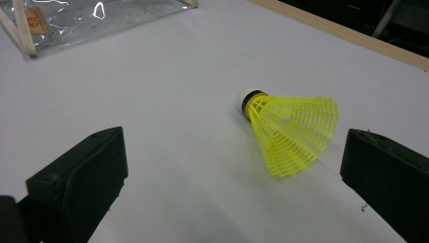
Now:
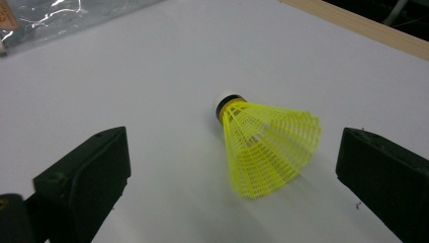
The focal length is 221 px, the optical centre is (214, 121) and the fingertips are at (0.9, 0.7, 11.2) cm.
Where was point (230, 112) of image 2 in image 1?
[256, 105]
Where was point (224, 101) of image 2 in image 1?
[248, 96]
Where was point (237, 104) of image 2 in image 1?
[262, 97]
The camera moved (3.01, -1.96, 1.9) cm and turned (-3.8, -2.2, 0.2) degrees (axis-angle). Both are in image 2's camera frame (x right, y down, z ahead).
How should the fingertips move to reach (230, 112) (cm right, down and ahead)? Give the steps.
Match in image 1: (256, 105)
Lens distortion: small
Without the rotation = (256, 105) rotated by (3.8, 2.2, -0.2) degrees = (265, 90)
Parallax in x = 265 - 230 = 35 px
Pixels from centre = 265 - 214 = 51 px
Depth = (focal length * move right - pixels from centre * move ahead) / parallax = (221 * 3.01 - 51 * 1.9) / 35 = (665.21 - 96.9) / 35 = 568.31 / 35 = 16.2 cm
Right of the camera = (x - centre x) * depth / focal length = (230 - 214) * 16.2 / 221 = 1.2 cm
Down from the camera = (y - centre y) * depth / focal length = (112 - 121) * 16.2 / 221 = -0.7 cm
Offset = (right, down, depth) - fingertips = (1.2, -0.7, 16.2) - (0.9, 0.7, 11.2) = (0.3, -1.4, 5.0) cm
Between the fingers? no
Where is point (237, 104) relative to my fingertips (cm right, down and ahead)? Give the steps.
Match in image 1: (262, 97)
Lens distortion: small
Without the rotation = (262, 97) rotated by (3.8, 2.2, -0.2) degrees = (271, 82)
Parallax in x = 271 - 237 = 34 px
Pixels from centre = 271 - 214 = 57 px
Depth = (focal length * move right - pixels from centre * move ahead) / parallax = (221 * 3.01 - 57 * 1.9) / 34 = (665.21 - 108.3) / 34 = 556.91 / 34 = 16.4 cm
Right of the camera = (x - centre x) * depth / focal length = (237 - 214) * 16.4 / 221 = 1.7 cm
Down from the camera = (y - centre y) * depth / focal length = (104 - 121) * 16.4 / 221 = -1.3 cm
Offset = (right, down, depth) - fingertips = (1.7, -1.3, 16.4) - (0.9, 0.7, 11.2) = (0.8, -2.0, 5.2) cm
Between the fingers? no
